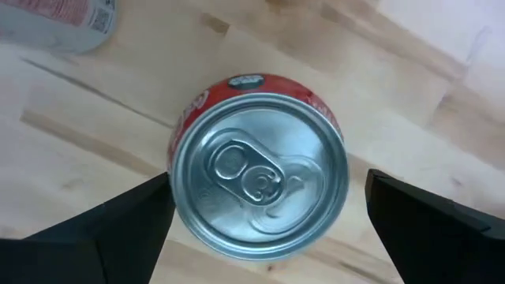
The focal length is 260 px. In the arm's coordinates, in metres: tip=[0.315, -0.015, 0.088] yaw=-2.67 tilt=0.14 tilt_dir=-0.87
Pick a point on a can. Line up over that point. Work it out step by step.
Can: at (258, 168)
Spot straight below the gripper: (275, 184)
Gap right in the image ≈ -0.008 m
Gap up in the image ≈ 0.012 m
Image right, in the arm's axes = (cos(yaw), sin(yaw)) = (cos(-2.67), sin(-2.67)) = (-0.891, -0.454)
Image up, in the arm's axes = (-sin(yaw), cos(yaw)) = (0.454, -0.891)
Move = gap right × image right + gap up × image up = -0.008 × (-0.891, -0.454) + 0.012 × (0.454, -0.891) = (0.013, -0.007) m
Target = tip + move = (0.315, -0.015) + (0.013, -0.007) = (0.328, -0.022) m
Distance to move = √(0.013² + (-0.007)²) = 0.015 m
Lined up before moving (within 0.02 m)? 0.015 < 0.02, so yes
